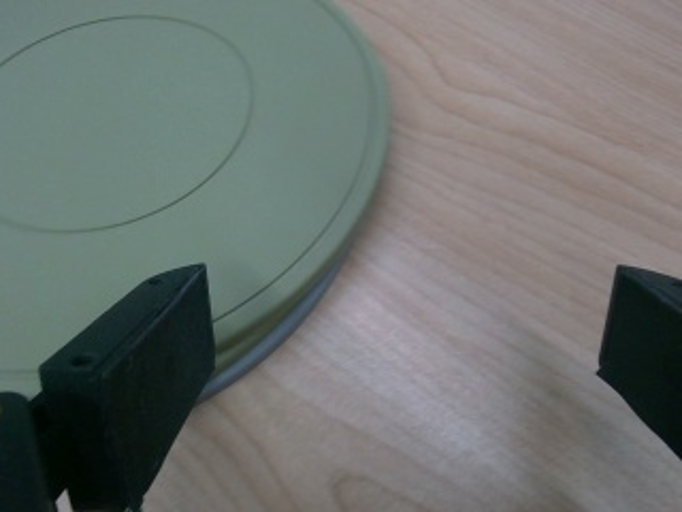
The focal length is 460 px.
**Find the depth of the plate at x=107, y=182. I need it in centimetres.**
about 13.2 cm

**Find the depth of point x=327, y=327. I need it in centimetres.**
about 12.0 cm

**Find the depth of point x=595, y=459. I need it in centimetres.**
about 10.3 cm

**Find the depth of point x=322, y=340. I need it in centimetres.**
about 11.8 cm

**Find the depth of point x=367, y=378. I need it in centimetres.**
about 11.4 cm

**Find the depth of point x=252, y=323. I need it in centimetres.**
about 11.2 cm

